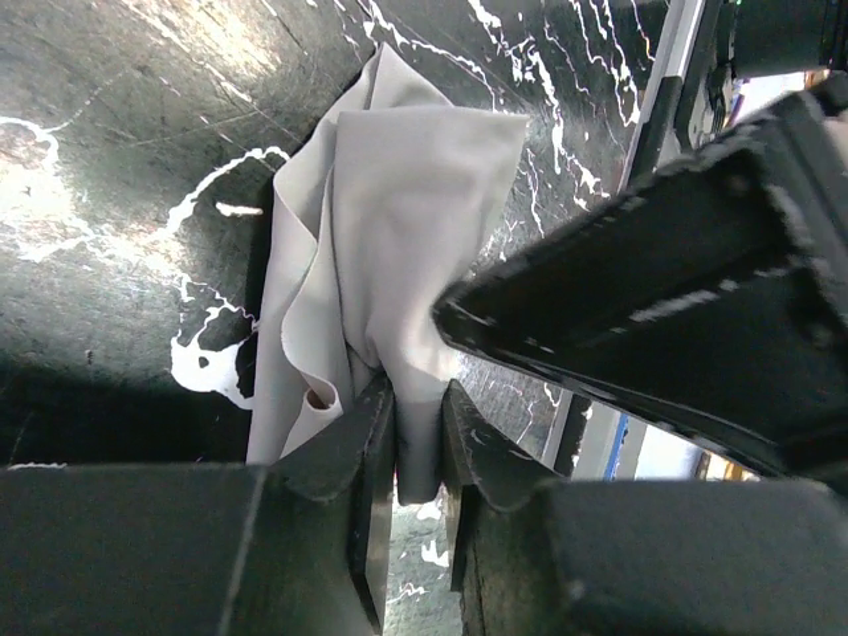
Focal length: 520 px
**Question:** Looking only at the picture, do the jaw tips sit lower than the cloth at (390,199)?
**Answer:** Yes.

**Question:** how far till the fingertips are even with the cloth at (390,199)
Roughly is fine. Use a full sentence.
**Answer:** Moving straight along its axis, the tool tip reaches the level of the cloth at (390,199) after 0.02 m.

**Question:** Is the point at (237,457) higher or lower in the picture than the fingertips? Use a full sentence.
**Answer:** In the picture, the point at (237,457) appears lower than the fingertips.

